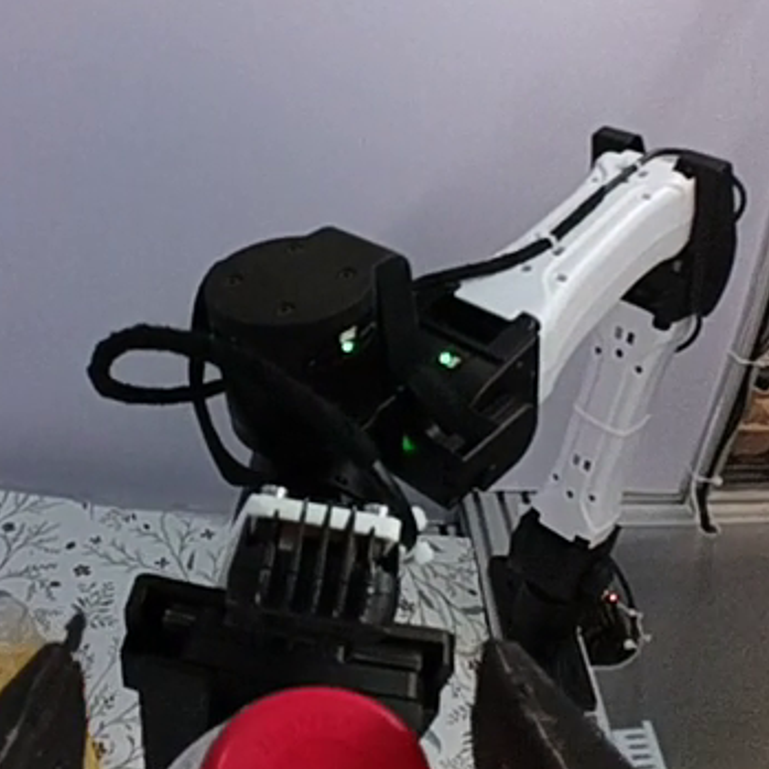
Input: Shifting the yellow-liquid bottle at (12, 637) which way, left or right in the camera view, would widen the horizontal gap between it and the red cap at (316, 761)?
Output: left
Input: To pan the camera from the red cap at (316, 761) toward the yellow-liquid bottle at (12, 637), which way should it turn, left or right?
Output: left
